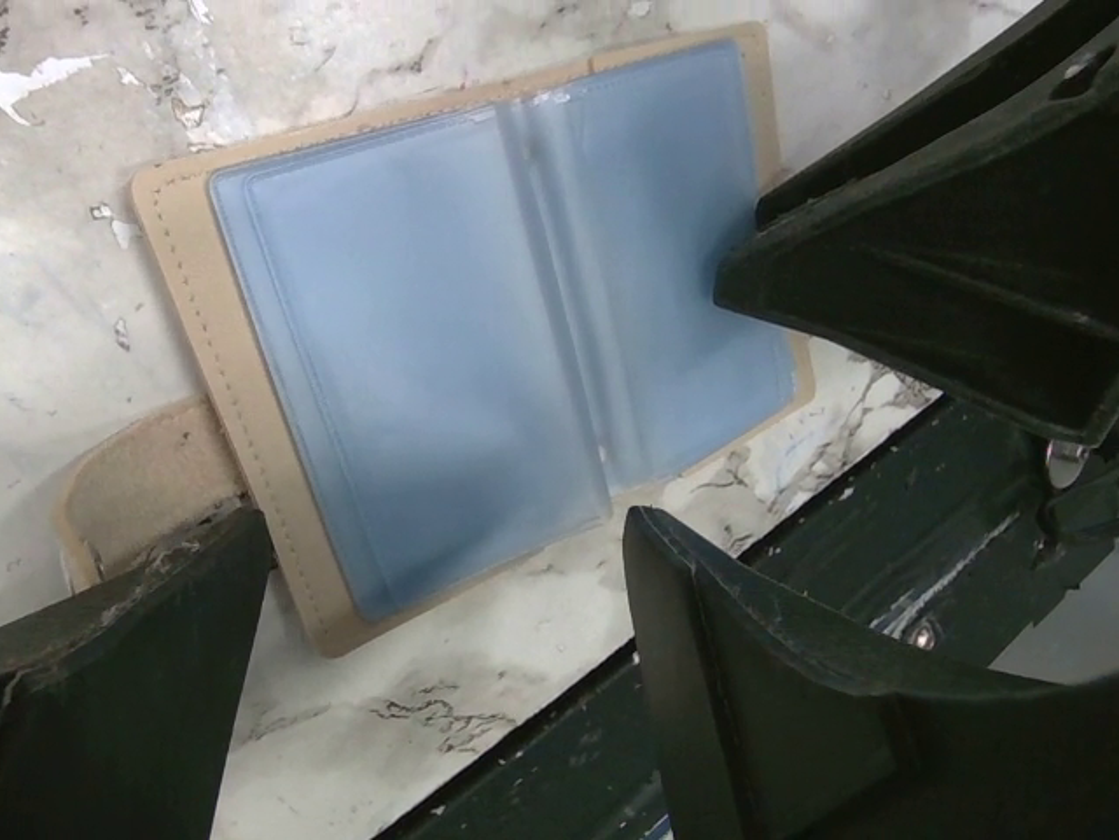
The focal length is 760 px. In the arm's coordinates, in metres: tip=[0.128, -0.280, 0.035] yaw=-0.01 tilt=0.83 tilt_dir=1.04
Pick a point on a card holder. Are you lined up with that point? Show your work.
Card holder: pixel (476, 249)
Going straight down, the gripper lands at: (410, 502)
Offset right in the picture ≈ 0.016 m
Offset up in the picture ≈ 0.053 m
Picture right, in the arm's axes = (cos(yaw), sin(yaw)) = (cos(-0.01), sin(-0.01)) = (1.000, -0.010)
Picture up, in the arm's axes = (-sin(yaw), cos(yaw)) = (0.010, 1.000)
Move = offset right · picture right + offset up · picture up = 0.016 · (1.000, -0.010) + 0.053 · (0.010, 1.000) = (0.017, 0.053) m
Target = tip + move = (0.128, -0.280) + (0.017, 0.053) = (0.145, -0.227) m
Length of the move = √(0.017² + 0.053²) = 0.056 m
Lined up (within 0.02 m)? 0.056 ≥ 0.02, so no
